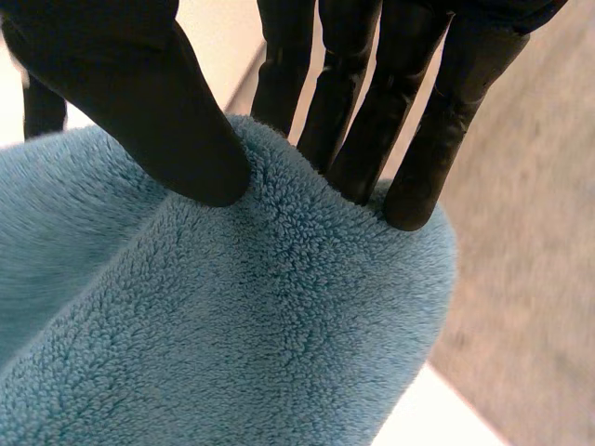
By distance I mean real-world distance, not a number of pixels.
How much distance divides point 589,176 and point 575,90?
136 millimetres

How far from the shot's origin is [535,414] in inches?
22.16

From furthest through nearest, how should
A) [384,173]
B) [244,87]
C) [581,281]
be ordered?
[244,87], [384,173], [581,281]

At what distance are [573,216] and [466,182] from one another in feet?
0.537

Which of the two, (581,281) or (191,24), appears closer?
(581,281)

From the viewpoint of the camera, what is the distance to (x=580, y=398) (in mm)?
535

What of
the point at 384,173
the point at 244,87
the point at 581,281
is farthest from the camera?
the point at 244,87

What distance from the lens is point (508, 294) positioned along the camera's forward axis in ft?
1.954

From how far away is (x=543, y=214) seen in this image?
22.65 inches

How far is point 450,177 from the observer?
0.659m

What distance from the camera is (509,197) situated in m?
0.603

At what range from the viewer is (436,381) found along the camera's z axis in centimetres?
61.6

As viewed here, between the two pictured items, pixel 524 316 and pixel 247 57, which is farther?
pixel 247 57

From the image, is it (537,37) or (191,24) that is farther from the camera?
(191,24)

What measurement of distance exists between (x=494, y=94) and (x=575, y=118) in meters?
0.126

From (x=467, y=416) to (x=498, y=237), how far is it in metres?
0.294

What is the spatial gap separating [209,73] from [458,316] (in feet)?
2.496

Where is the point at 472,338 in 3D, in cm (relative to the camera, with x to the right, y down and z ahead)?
(30.4, 20.2, 62.0)

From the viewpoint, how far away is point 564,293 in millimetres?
553

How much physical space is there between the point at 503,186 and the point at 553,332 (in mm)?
240

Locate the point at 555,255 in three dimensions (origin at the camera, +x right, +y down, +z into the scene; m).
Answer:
(0.405, 0.054, 0.563)

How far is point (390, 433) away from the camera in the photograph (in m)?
0.462

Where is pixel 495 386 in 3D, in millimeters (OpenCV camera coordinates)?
(331, 273, 595)
